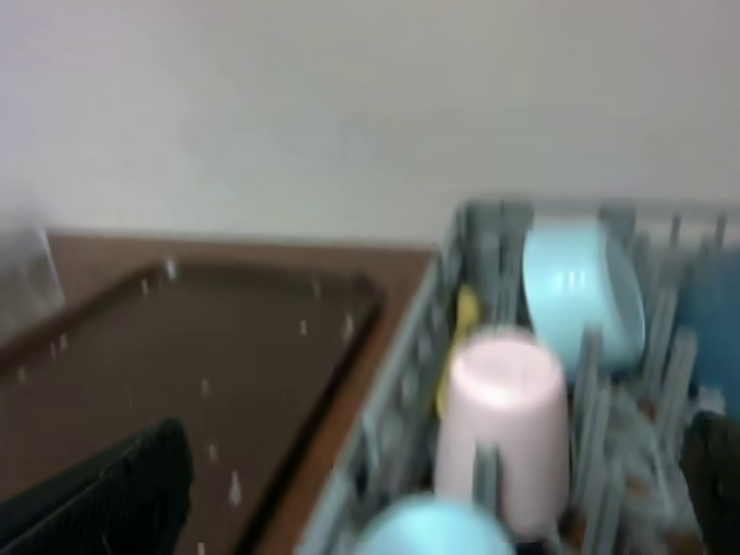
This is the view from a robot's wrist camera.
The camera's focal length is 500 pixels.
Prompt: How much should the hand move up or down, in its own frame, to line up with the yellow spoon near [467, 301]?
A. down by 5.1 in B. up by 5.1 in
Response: A

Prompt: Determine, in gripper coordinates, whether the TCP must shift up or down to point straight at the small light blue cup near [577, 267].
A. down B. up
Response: A

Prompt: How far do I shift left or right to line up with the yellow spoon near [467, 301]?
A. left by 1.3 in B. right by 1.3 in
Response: B

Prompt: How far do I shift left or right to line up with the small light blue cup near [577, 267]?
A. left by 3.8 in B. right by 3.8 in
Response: B

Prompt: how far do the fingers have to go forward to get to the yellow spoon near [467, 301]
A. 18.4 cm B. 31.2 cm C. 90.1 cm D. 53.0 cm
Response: B

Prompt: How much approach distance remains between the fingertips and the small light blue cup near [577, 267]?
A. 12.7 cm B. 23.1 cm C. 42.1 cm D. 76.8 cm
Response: B

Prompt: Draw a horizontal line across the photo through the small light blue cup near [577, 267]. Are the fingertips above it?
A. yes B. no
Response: B

